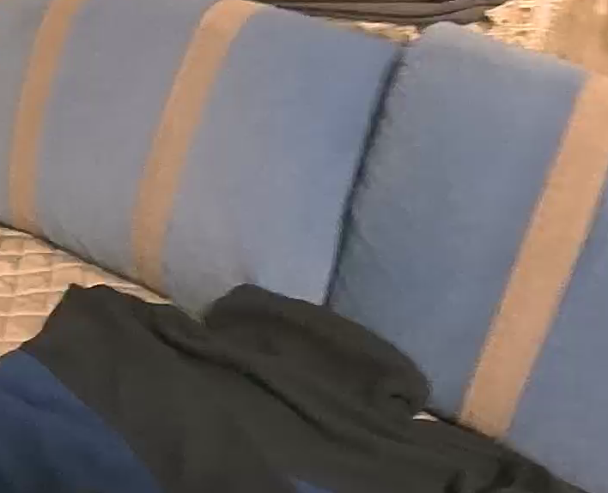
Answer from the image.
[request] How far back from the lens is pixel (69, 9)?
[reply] Around 0.693 meters.
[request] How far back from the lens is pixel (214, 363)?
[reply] Around 0.585 meters.
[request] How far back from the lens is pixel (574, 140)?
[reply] Around 0.480 meters.
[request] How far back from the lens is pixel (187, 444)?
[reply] Around 0.488 meters.
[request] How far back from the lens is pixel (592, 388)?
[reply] Around 0.474 meters.
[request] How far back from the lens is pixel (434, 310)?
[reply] Around 0.543 meters.
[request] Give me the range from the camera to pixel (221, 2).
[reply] Roughly 0.654 meters.
